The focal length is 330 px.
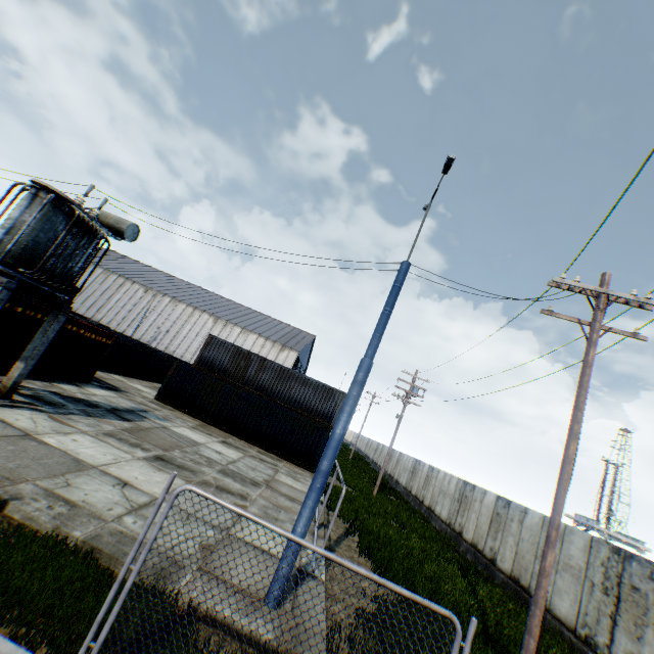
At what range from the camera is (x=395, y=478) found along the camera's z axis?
35.0 meters

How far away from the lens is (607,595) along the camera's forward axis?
9.65 m

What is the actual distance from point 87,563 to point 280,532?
12.7ft

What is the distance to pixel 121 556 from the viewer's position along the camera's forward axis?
569 centimetres

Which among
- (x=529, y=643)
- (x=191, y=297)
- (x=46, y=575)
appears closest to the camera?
(x=46, y=575)

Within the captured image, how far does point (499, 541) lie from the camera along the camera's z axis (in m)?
15.2

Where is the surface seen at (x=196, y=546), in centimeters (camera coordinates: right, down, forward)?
(-281, 473, 705)

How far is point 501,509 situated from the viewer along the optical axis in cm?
1597

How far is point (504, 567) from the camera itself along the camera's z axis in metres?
14.2

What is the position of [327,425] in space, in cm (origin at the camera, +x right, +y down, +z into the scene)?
(4, 754, 2502)

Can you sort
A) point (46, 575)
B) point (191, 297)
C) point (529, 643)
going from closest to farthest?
point (46, 575)
point (529, 643)
point (191, 297)

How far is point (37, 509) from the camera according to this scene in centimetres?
594

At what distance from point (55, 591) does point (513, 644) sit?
11006 millimetres

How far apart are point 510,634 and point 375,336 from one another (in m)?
9.40

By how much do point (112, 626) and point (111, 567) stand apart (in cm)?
148

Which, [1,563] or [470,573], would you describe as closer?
[1,563]

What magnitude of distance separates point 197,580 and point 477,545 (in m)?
16.0

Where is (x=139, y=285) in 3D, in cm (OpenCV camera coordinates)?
(-3138, -693, 5472)

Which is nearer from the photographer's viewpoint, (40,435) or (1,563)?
(1,563)

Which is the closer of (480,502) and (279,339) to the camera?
(480,502)

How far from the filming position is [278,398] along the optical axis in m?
25.5

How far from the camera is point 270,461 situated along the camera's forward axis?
19484 mm

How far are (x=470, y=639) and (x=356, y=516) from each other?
1189 cm
